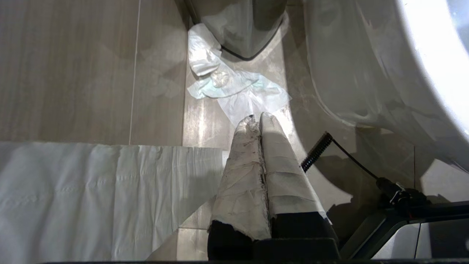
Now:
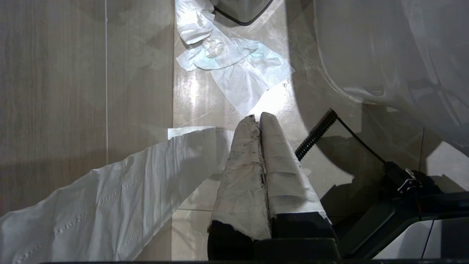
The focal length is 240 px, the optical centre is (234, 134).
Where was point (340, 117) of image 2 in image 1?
[335, 139]
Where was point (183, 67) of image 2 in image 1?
[193, 96]
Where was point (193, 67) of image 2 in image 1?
[202, 96]
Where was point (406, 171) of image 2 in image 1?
[396, 184]
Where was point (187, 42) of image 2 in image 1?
[198, 74]
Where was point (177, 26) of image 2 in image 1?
[189, 61]
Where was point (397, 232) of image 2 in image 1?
[388, 235]
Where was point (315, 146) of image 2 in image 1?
[313, 166]
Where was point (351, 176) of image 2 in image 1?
[350, 196]
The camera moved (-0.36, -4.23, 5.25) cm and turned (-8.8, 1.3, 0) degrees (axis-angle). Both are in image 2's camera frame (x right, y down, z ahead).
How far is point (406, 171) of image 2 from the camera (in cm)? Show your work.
Match in image 1: (396, 184)
Lens distortion: small
With the camera's turn undone = (396, 184) rotated by (8.8, -1.3, 0) degrees = (385, 146)
Disparity in y = 146 − 171 = -25 px
Pixels from centre = 146 − 134 = 12 px
Depth = (focal length × move down − pixels from centre × move ahead) / disparity = (240 × (-4.23) − 12 × 5.25) / (-25) = (-1015.2 − 63) / (-25) = -1078.2 / (-25) = 43.1 cm
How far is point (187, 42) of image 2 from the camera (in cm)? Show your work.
Match in image 1: (198, 74)
Lens distortion: small
With the camera's turn undone = (198, 74) rotated by (8.8, -1.3, 0) degrees = (190, 33)
Disparity in y = 33 − 42 = -9 px, too small to triangulate
Depth ≈ 54.3 cm
